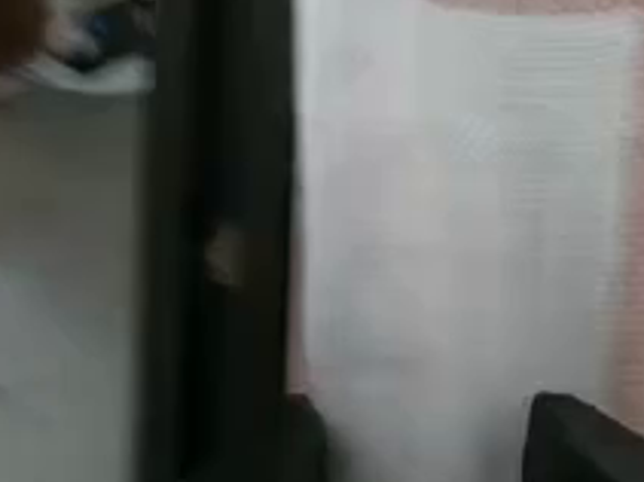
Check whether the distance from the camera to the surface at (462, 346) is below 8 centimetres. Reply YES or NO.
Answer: NO.
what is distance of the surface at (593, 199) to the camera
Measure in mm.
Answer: I'd estimate 116 millimetres.
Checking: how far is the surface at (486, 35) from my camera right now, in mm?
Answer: The surface at (486, 35) sits about 120 millimetres away.
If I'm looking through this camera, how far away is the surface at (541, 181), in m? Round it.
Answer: I'd estimate 0.12 metres.
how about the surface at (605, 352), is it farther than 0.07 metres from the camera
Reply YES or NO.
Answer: YES.
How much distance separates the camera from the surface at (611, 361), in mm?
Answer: Maybe 114 millimetres.
